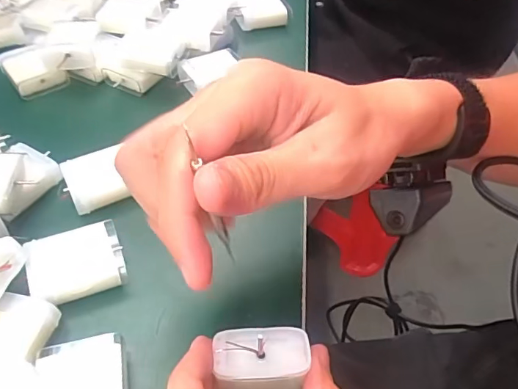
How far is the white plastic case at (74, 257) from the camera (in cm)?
26.7
